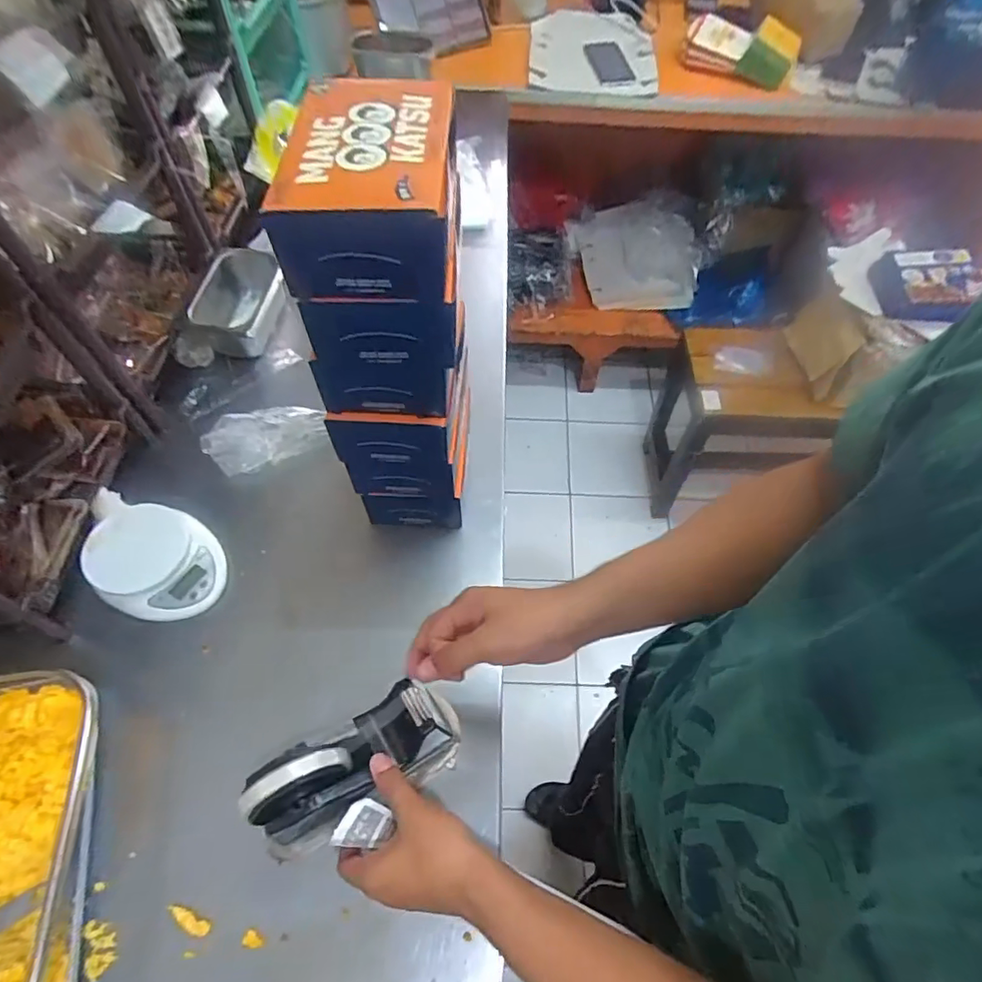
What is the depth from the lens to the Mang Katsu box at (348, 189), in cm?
38.5
